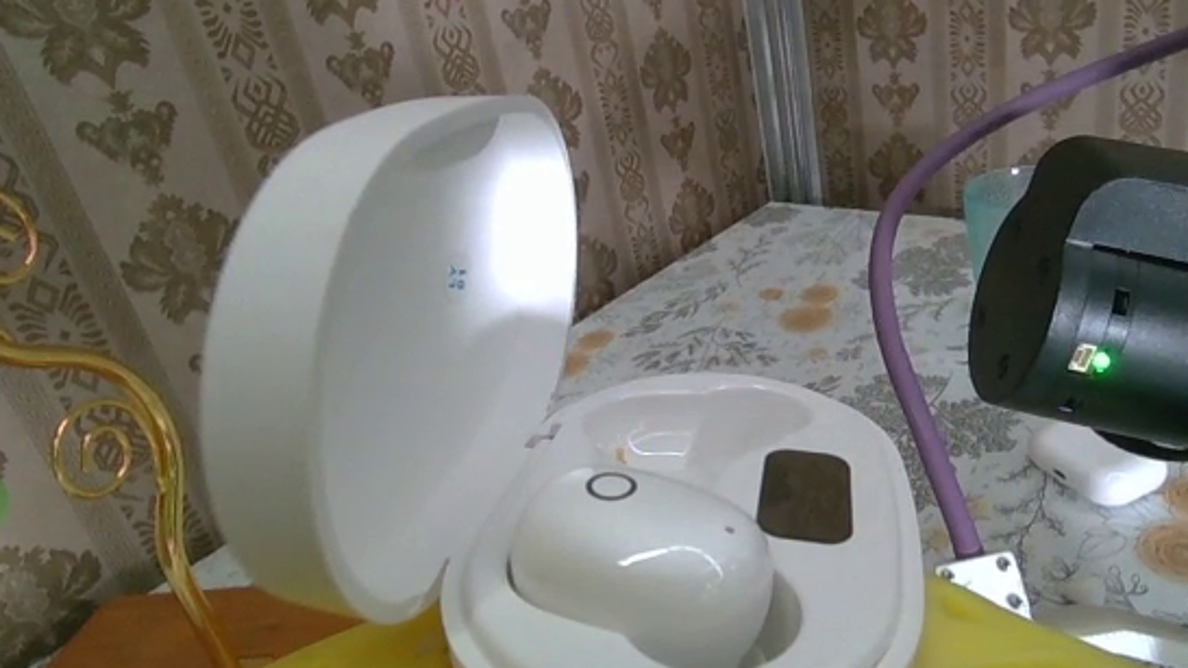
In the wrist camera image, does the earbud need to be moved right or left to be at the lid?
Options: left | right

left

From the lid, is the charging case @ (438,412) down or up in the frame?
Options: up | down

down

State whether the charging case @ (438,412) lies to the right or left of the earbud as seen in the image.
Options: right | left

left

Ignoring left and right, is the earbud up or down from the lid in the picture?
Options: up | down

down

